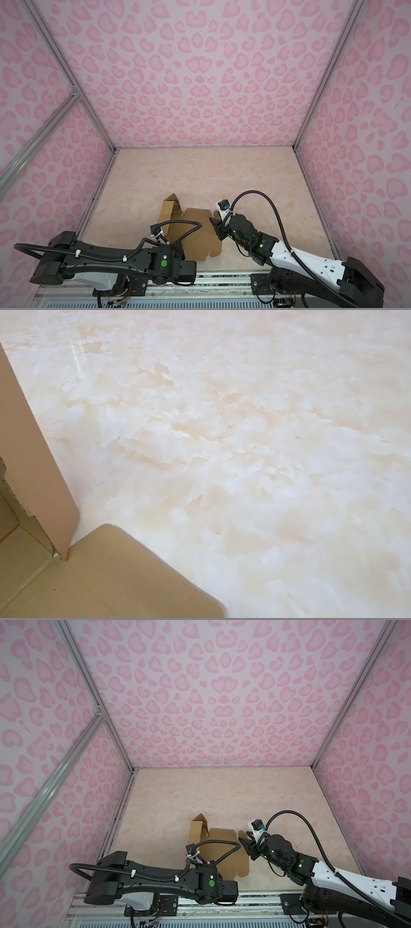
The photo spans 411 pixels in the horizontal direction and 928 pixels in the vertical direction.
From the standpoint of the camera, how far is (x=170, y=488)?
322 millimetres

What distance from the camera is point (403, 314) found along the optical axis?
49.5cm

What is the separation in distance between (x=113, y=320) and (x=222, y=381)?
0.217 metres

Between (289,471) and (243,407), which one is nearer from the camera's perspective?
(289,471)

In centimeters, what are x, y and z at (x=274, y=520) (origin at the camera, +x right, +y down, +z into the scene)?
(5.1, 4.2, 29.9)

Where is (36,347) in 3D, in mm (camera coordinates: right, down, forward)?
(-239, -152, 500)

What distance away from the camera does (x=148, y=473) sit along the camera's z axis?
0.334m

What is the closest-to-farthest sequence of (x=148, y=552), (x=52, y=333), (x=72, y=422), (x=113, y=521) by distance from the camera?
(x=148, y=552) < (x=113, y=521) < (x=72, y=422) < (x=52, y=333)

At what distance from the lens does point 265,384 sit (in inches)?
16.39

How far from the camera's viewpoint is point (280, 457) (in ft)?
1.132

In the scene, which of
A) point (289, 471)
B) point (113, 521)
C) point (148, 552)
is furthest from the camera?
point (289, 471)

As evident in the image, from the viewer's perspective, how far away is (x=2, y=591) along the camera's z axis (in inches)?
9.97

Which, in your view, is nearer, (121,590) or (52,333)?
(121,590)

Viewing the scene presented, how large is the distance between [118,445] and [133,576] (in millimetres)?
141

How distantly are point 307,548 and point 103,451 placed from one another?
0.202m

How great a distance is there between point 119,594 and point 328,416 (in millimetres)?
250

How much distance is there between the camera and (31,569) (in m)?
0.266

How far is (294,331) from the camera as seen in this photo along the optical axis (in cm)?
48.3

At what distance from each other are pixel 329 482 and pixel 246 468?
2.62 inches

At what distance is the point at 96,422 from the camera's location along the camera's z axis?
1.261 feet

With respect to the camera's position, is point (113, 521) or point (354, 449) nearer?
point (113, 521)

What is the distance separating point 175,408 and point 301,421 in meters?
0.123

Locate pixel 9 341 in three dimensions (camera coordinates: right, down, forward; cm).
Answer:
(-28.8, -16.7, 51.5)
